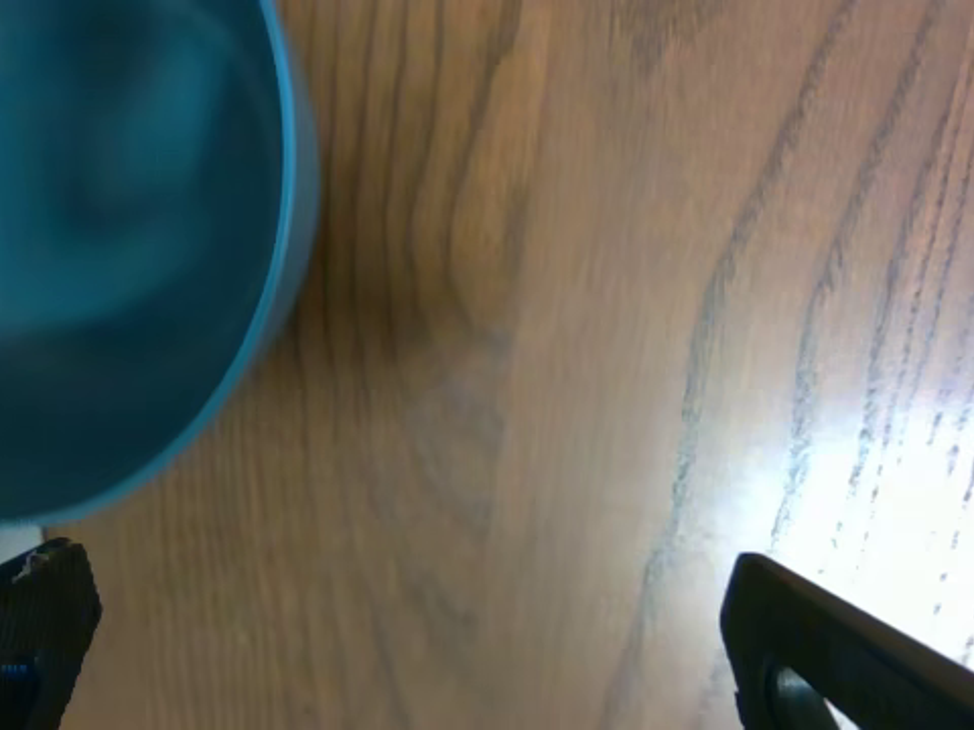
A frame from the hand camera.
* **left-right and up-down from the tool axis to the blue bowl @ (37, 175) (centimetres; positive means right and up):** [-11, 4]
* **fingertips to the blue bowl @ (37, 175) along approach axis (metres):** 0.14
